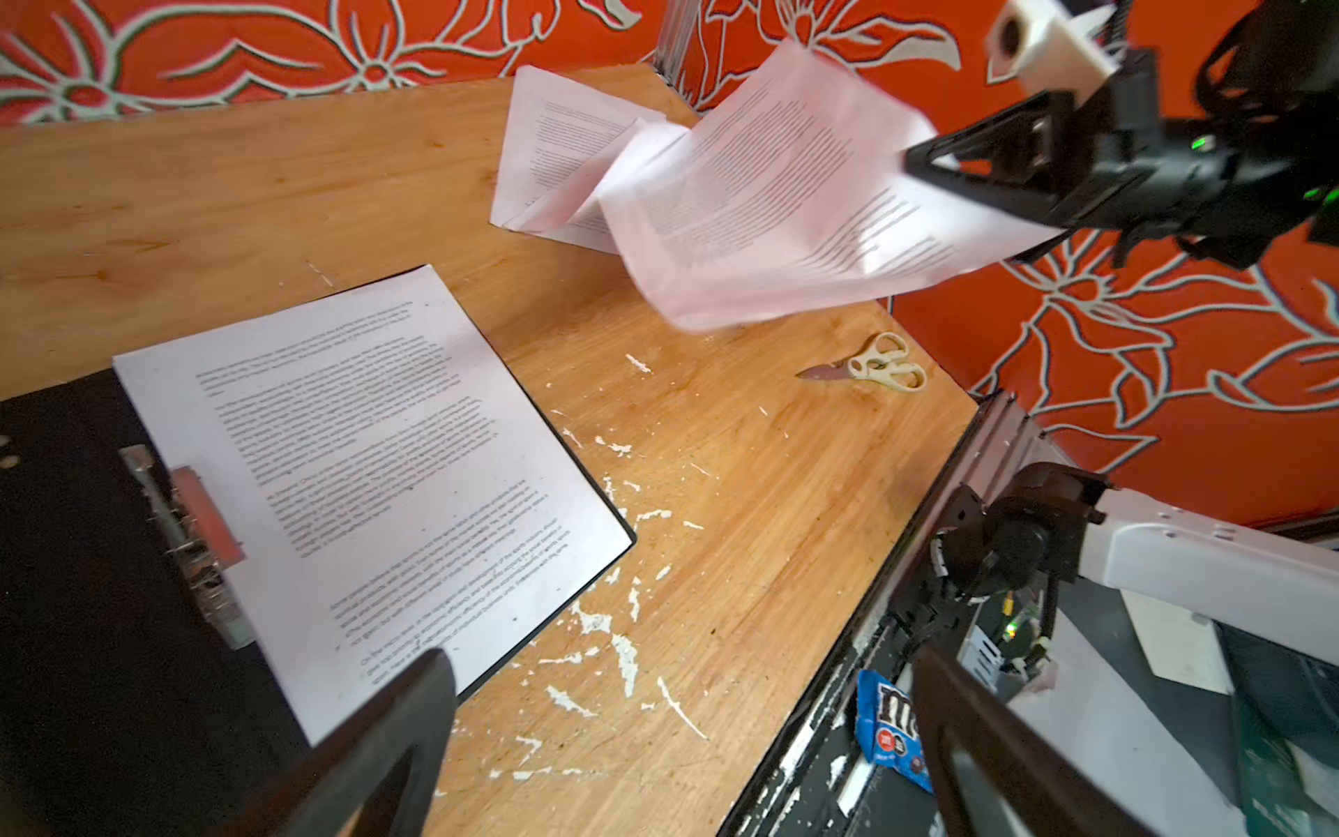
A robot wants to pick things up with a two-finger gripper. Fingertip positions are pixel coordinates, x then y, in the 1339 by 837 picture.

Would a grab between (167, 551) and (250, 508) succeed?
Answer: Yes

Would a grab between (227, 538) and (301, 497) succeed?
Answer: No

